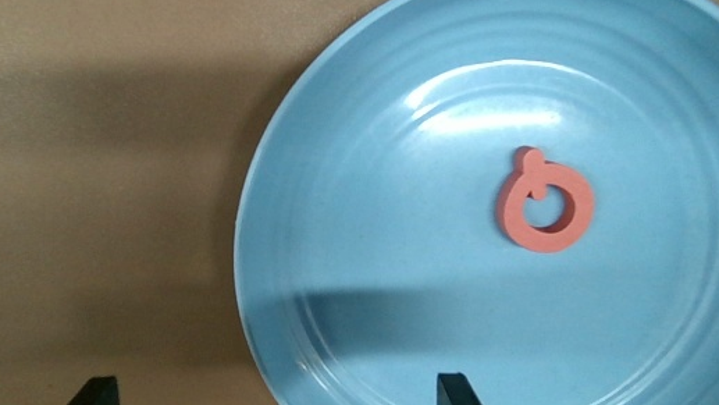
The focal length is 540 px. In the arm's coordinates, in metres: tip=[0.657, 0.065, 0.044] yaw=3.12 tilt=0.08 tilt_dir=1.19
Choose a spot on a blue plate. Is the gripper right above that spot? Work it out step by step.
Blue plate: pixel (607, 347)
Going straight down, the gripper lands at: (285, 335)
Offset right in the picture ≈ 0.123 m
Offset up in the picture ≈ -0.013 m
Picture right, in the arm's axes = (cos(yaw), sin(yaw)) = (cos(3.12), sin(3.12)) = (-1.000, 0.022)
Picture up, in the arm's axes = (-sin(yaw), cos(yaw)) = (-0.022, -1.000)
Move = offset right × picture right + offset up × picture up = 0.123 × (-1.000, 0.022) + (-0.013) × (-0.022, -1.000) = (-0.123, 0.016) m
Target = tip + move = (0.657, 0.065) + (-0.123, 0.016) = (0.534, 0.081) m
Distance to move = √((-0.123)² + 0.016²) = 0.124 m
Lined up (within 0.02 m)? 0.124 ≥ 0.02, so no
